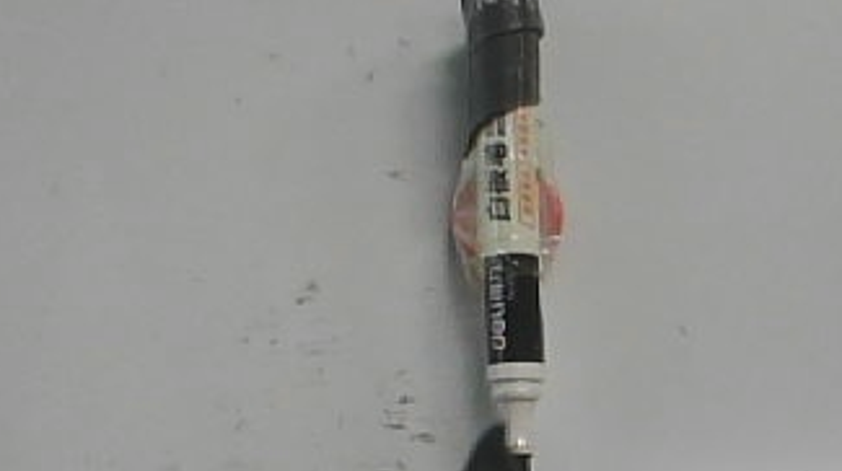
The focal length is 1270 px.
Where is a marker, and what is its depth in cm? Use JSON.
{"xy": [503, 218], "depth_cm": 32.3}
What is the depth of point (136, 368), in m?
0.343
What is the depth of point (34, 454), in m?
0.339
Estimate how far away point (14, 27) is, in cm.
36.5
